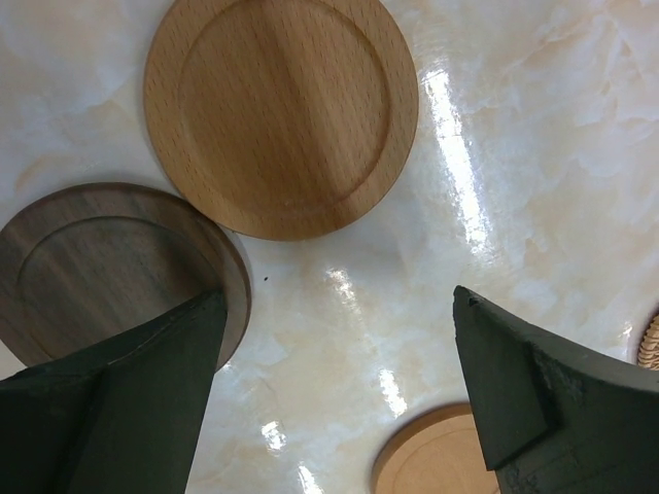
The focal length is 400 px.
Find the depth of the point at (63, 40). About 0.119 metres from the camera.
Is the point at (474, 131) nearer than 0.27 metres to the camera or not? Yes
What is the distance between the camera and the point at (472, 302)? I'd estimate 0.126 metres.
Guess how far the point at (37, 166) is from the lens. Maybe 0.130 metres.
How far is the point at (477, 302) away from the point at (63, 40)? That's roughly 0.148 metres.
Tell me the distance between the point at (207, 137) and the point at (474, 131). The distance is about 0.098 metres.
How far does the camera sit from the point at (207, 137)? It's roughly 0.132 metres from the lens.
